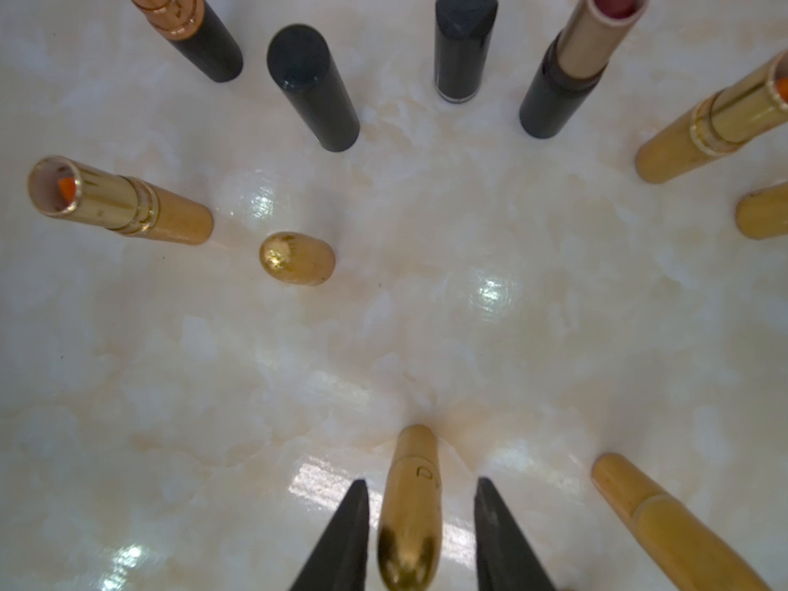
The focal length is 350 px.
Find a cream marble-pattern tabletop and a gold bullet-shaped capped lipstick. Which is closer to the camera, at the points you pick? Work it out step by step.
Cream marble-pattern tabletop: pixel (419, 327), depth ≈ 15.3 cm
Gold bullet-shaped capped lipstick: pixel (408, 525), depth ≈ 9.1 cm
Depths: 9.1 < 15.3
Answer: gold bullet-shaped capped lipstick
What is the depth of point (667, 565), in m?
0.10
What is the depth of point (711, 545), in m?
0.10
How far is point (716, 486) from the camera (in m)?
0.15
